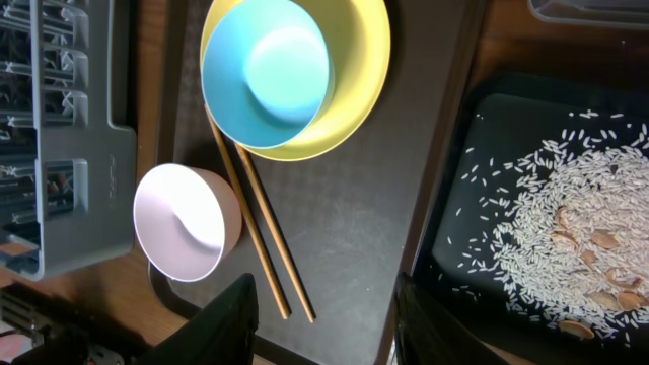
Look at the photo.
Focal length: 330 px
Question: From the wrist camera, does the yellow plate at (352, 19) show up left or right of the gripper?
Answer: right

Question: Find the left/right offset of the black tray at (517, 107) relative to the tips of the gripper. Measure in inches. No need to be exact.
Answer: right by 6 inches

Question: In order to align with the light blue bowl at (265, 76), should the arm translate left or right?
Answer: left

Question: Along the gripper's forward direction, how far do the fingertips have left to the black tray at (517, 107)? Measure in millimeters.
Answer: 172 millimeters

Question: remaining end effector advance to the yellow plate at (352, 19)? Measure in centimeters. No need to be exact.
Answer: 23 centimeters

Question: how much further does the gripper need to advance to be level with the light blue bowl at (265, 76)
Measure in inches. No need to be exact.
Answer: 10 inches

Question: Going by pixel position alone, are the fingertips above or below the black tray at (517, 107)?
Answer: below

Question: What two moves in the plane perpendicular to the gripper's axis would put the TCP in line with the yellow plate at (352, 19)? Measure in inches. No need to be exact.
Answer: right by 1 inch; up by 3 inches

